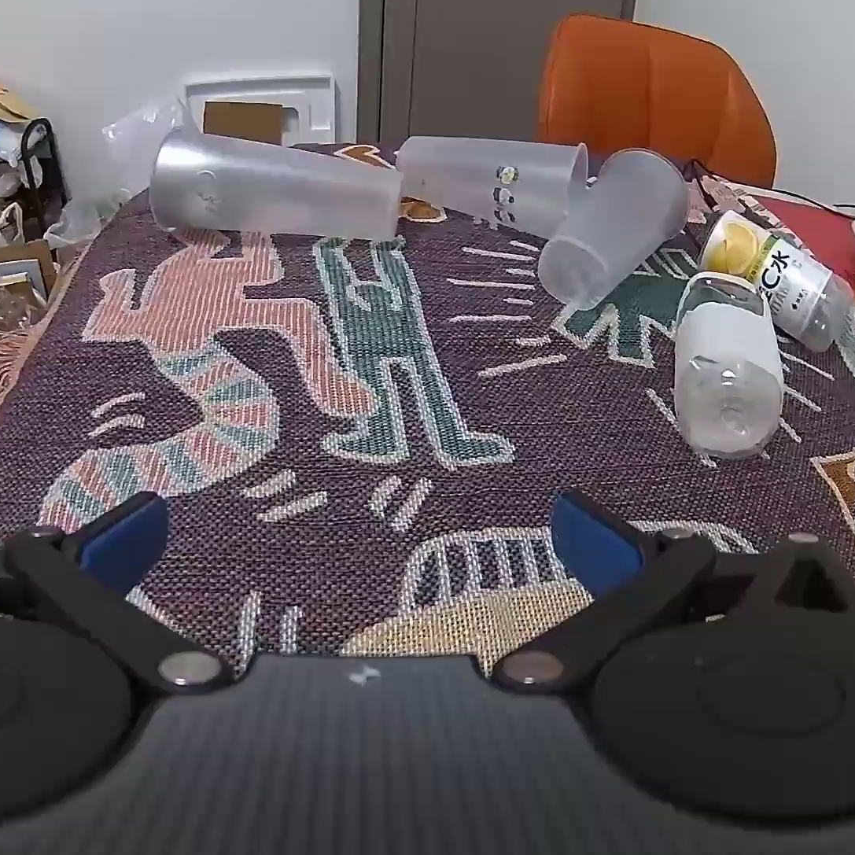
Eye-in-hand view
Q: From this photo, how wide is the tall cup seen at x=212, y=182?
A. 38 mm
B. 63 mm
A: B
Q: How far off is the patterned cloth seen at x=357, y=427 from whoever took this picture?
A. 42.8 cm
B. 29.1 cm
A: B
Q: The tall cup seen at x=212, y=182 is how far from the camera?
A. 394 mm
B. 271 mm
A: A
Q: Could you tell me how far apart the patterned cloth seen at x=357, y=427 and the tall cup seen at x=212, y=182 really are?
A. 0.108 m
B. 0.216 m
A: B
